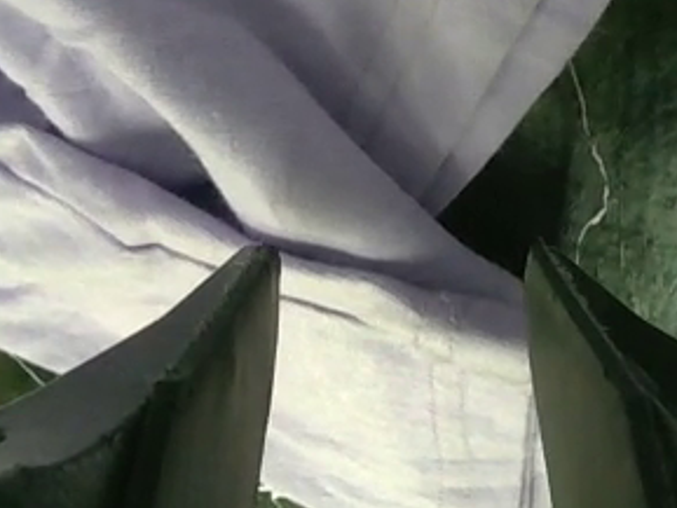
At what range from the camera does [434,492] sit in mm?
233

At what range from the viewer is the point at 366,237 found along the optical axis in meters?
0.164

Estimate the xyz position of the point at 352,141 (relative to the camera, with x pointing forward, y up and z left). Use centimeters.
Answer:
(16.5, 2.0, -0.3)

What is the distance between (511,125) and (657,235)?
3.3cm

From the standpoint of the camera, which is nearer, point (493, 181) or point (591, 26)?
point (591, 26)

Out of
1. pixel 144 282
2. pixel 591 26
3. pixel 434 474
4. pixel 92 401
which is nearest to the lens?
pixel 92 401

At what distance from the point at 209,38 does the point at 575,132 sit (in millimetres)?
63

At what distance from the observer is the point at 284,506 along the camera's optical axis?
31.0 centimetres

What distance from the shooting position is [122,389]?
9.1cm

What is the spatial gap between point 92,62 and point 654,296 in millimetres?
112

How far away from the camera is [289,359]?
20.3cm

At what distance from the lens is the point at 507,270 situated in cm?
18.4

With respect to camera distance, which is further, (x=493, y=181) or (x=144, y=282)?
(x=144, y=282)

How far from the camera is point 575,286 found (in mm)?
120

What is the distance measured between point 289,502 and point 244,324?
7.79 inches

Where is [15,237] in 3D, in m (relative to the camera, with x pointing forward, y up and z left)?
(0.216, 0.004, 0.073)

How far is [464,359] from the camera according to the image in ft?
0.581

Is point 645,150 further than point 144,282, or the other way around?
point 144,282

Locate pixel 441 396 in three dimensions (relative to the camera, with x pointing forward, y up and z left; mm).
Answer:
(193, -29, -22)

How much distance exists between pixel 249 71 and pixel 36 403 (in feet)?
0.255

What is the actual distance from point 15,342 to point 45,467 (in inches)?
8.99

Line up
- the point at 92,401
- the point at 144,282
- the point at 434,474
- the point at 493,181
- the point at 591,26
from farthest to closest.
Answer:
1. the point at 434,474
2. the point at 144,282
3. the point at 493,181
4. the point at 591,26
5. the point at 92,401

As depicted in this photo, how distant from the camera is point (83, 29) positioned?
14.2 centimetres
